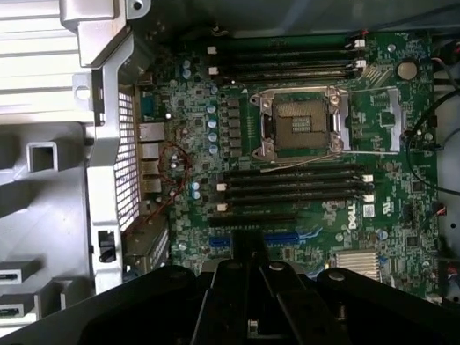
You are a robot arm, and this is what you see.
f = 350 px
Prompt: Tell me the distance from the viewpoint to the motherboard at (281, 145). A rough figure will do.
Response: 35cm

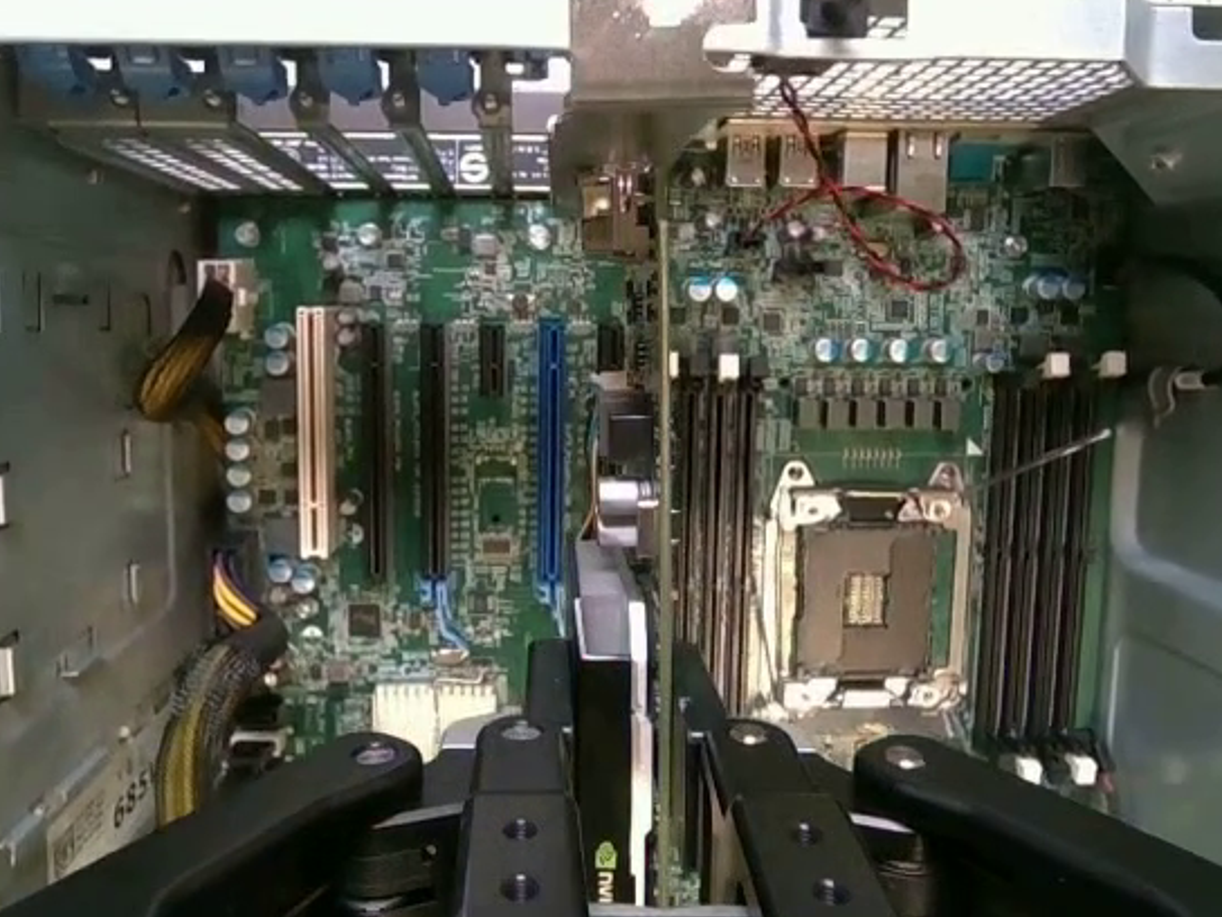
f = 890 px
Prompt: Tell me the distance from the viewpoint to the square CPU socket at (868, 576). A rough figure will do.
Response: 32cm

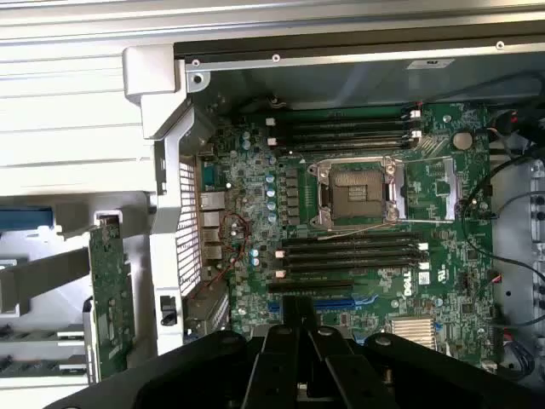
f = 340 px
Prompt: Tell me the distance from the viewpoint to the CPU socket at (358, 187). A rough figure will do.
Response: 35cm

